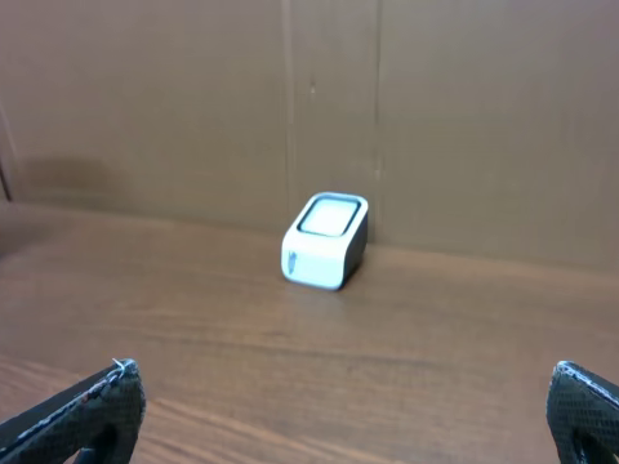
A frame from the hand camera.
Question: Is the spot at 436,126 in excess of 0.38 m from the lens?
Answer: yes

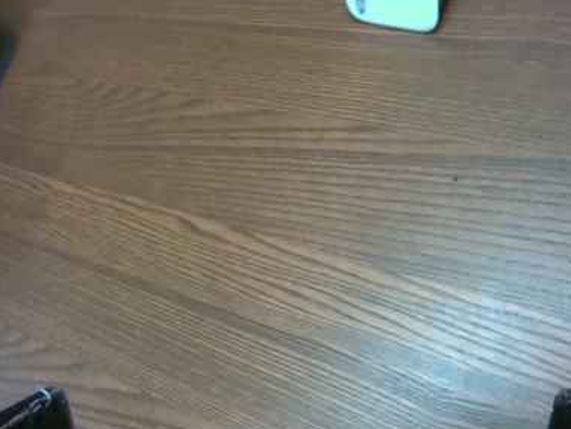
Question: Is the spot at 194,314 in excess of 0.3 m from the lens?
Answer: yes

